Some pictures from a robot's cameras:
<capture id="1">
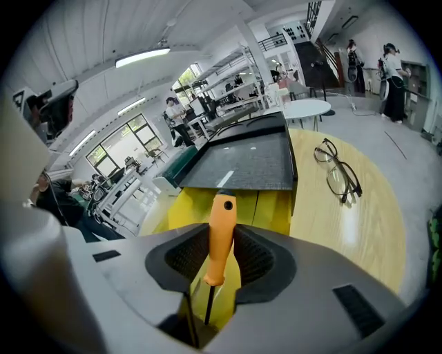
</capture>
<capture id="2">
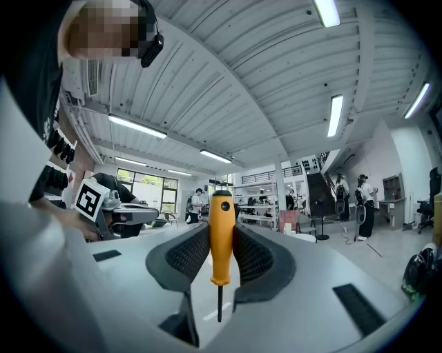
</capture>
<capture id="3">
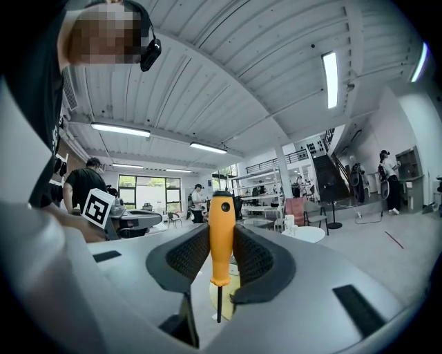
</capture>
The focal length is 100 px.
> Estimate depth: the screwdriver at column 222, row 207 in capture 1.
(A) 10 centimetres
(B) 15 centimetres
A
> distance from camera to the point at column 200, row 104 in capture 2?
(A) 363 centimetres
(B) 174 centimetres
B
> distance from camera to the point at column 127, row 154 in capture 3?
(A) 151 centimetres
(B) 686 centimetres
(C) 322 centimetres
C
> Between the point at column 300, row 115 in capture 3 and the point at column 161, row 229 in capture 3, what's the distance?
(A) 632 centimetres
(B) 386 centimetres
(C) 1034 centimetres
B
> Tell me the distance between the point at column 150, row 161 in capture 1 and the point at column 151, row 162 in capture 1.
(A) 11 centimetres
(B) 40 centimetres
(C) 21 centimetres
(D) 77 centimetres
A
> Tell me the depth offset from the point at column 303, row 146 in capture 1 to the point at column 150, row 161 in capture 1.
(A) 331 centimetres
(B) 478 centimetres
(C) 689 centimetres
B
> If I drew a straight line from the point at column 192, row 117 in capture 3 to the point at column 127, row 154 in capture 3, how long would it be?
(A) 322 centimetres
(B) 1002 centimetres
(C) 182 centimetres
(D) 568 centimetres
A
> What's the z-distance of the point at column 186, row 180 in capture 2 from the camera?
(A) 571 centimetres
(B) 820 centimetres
A
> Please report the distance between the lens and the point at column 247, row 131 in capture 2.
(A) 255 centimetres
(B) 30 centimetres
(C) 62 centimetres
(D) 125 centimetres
A
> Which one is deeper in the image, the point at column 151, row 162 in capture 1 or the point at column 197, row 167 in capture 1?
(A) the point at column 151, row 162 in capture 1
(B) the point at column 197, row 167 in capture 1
A
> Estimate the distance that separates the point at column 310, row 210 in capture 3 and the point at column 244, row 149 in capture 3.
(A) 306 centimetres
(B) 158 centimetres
A
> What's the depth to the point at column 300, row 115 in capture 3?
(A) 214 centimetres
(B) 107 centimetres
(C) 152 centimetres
A
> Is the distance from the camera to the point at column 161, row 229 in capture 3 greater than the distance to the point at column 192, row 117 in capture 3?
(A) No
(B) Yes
A
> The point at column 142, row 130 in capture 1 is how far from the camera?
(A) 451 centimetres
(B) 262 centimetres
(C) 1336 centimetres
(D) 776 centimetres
A
